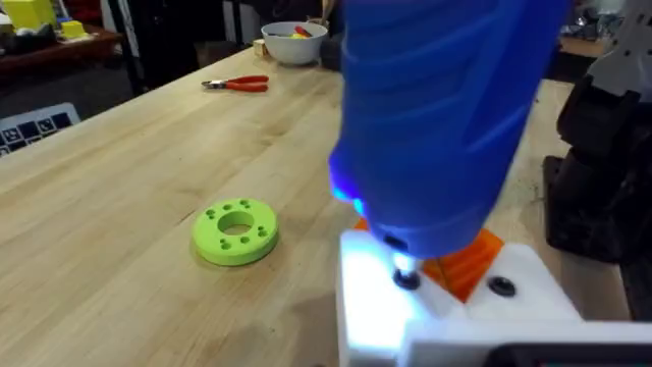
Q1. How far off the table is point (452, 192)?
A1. 0.234 meters

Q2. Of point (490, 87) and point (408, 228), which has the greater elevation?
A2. Point (490, 87)

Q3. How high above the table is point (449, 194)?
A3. 0.233 meters

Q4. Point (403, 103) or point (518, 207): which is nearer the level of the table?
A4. Point (518, 207)

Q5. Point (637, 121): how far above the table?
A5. 0.135 meters

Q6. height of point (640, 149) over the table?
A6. 0.112 meters

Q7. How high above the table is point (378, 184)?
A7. 0.233 meters

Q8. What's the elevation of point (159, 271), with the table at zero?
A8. 0.000 meters

